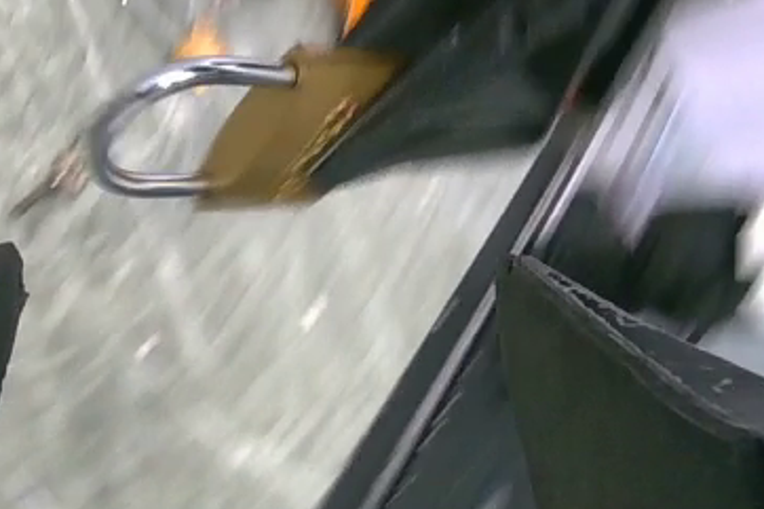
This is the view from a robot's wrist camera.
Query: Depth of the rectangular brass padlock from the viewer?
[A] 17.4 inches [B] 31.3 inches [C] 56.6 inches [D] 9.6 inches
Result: [D]
